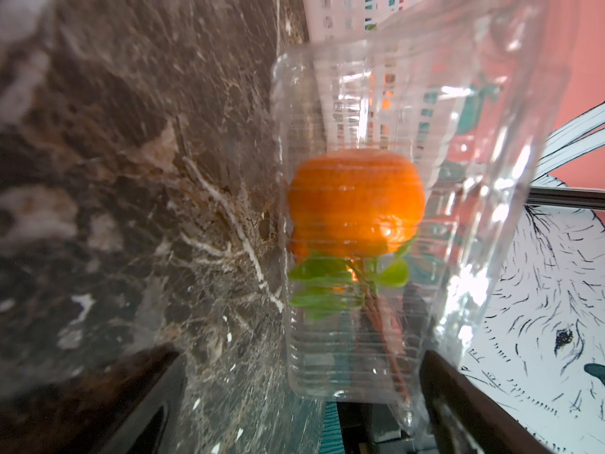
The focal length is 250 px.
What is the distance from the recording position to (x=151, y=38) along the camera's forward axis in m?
0.070

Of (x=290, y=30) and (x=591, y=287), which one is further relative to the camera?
(x=591, y=287)

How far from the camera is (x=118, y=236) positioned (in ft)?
0.225

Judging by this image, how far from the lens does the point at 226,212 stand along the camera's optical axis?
0.381 feet

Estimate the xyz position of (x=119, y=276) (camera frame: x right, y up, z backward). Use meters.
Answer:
(-0.051, -0.013, -0.070)

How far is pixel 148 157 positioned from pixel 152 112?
0.041ft

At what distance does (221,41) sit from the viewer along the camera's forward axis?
0.098m

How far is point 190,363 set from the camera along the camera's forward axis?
10.4cm

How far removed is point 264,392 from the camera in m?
0.190

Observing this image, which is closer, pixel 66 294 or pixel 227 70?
pixel 66 294

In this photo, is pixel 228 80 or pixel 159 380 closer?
pixel 159 380

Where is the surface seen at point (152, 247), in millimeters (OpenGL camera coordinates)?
(-47, -6, -79)

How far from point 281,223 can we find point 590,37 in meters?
0.524

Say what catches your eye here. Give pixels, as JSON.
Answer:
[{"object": "leaves", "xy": [320, 275]}]

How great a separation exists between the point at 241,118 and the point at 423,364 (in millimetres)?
123

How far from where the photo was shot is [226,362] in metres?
0.132

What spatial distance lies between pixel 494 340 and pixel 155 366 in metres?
0.726

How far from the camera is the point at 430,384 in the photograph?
9.2 centimetres
